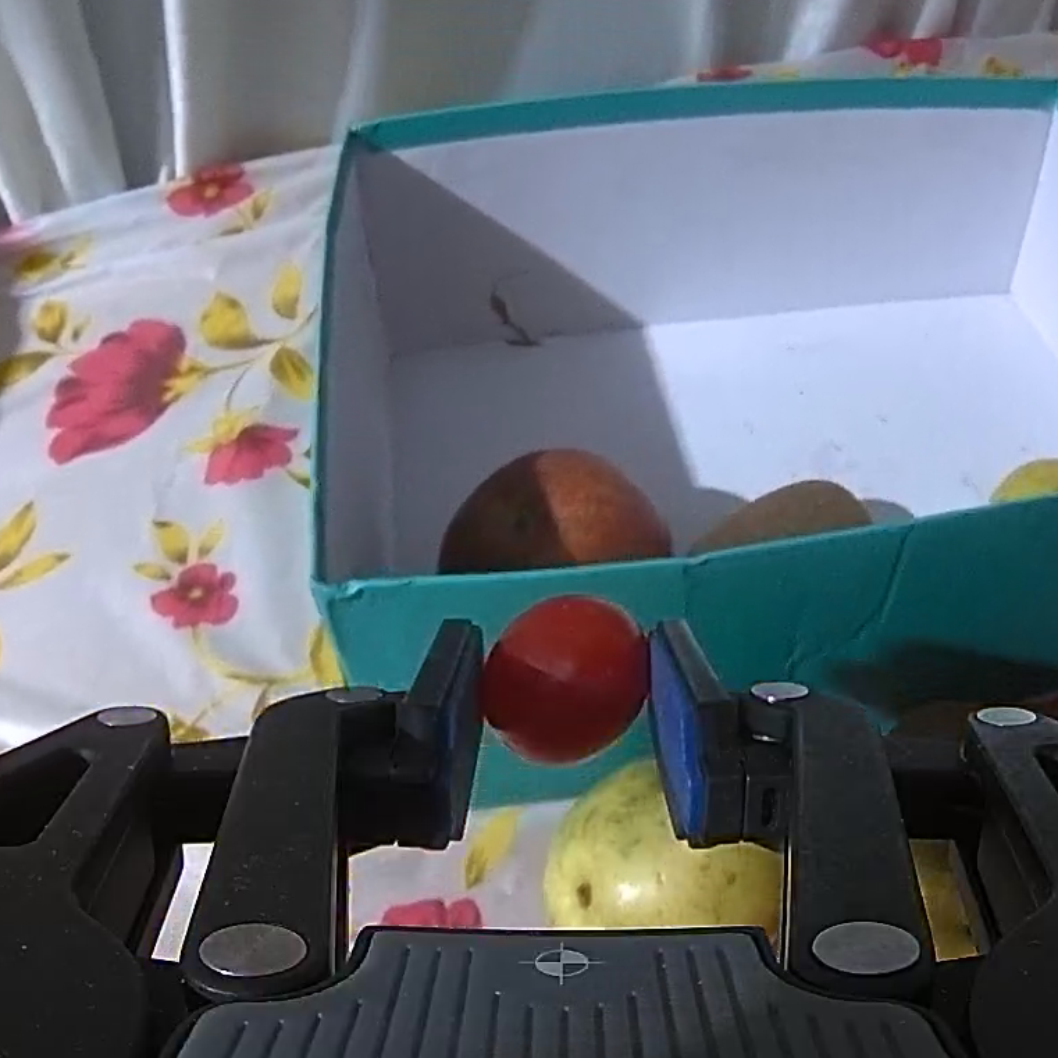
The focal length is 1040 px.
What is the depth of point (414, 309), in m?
0.42
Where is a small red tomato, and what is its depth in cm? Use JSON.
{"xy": [566, 673], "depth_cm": 13.3}
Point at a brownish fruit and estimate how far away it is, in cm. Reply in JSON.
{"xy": [542, 510], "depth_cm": 29.4}
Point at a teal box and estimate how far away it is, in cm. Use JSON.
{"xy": [905, 291], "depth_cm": 44.1}
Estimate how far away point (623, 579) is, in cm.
21.1
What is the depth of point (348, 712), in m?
0.10
